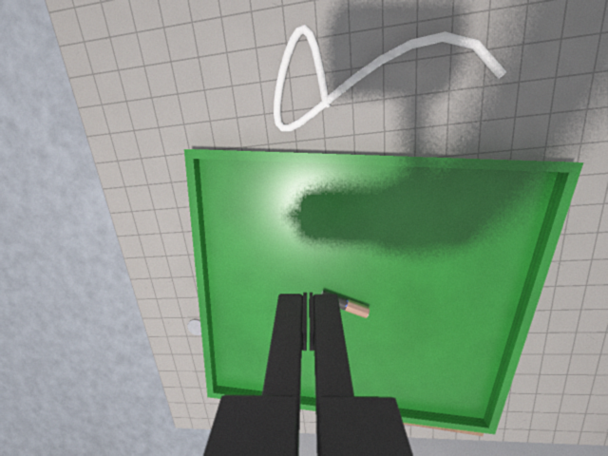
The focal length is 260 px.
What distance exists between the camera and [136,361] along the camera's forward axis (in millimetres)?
1543

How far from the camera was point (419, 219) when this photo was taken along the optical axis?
0.685 ft

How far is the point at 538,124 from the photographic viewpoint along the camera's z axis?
18.4 cm

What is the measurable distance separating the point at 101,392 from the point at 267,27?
7.476ft

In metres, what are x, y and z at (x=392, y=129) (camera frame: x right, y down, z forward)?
(0.067, -0.074, 0.195)

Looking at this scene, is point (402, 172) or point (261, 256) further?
point (261, 256)

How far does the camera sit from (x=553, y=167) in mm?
179

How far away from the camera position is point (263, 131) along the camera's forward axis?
0.676ft

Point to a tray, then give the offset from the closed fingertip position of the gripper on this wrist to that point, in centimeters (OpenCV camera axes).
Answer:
(386, 255), offset (6.8, -1.3, 9.3)

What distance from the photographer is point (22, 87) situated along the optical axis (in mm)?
1161

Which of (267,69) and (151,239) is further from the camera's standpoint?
(151,239)

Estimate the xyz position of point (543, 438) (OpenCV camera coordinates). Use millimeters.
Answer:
(240, 210, 258)

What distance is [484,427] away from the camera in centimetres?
24.7

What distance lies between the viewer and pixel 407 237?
0.702 ft

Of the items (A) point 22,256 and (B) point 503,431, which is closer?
(B) point 503,431

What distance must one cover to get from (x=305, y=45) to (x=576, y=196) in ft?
0.757

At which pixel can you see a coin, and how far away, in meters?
[195, 327], 0.264 meters

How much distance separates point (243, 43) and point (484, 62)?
0.169m

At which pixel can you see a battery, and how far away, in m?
(352, 306), 0.226 m

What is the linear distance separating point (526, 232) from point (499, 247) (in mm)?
22
